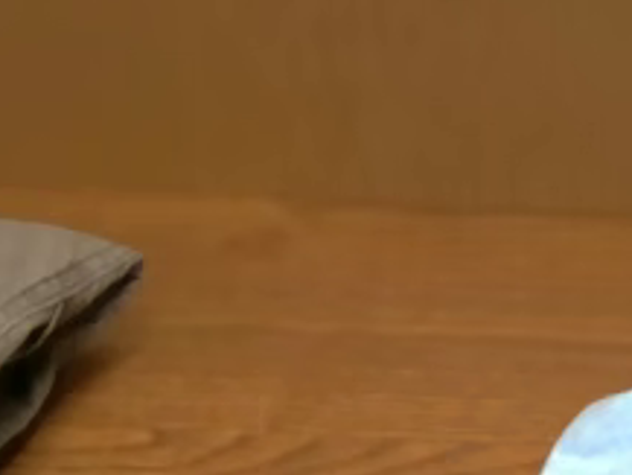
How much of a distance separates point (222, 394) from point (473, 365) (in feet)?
0.390

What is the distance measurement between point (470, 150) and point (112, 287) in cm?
27.6

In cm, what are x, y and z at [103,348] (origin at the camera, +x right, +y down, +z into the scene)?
(-9.8, 5.3, 46.2)

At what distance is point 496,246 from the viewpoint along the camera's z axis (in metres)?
0.570

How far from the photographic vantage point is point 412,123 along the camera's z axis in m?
0.598

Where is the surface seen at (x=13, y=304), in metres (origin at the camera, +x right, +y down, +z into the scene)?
(-0.106, 0.025, 0.354)

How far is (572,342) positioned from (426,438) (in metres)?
0.116

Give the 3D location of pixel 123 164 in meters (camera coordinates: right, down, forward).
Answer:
(-0.118, -0.044, 0.631)

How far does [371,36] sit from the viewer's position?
57.4cm

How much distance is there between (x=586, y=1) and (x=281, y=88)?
18.9 centimetres

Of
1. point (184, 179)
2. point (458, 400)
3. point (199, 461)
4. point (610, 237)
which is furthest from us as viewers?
point (184, 179)

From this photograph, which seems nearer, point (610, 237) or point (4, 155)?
point (610, 237)

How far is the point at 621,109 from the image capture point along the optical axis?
57.8 centimetres

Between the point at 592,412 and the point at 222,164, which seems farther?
the point at 222,164

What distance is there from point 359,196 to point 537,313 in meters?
0.170

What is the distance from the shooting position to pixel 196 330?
0.477 meters

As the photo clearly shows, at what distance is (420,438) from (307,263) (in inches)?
6.82

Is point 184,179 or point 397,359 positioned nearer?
point 397,359

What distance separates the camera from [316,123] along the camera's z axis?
604mm

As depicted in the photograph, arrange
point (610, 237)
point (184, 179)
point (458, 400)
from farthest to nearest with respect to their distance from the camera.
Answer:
1. point (184, 179)
2. point (610, 237)
3. point (458, 400)

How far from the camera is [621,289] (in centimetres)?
51.9

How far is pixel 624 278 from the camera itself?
531mm

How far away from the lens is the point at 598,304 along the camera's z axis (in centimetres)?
50.5
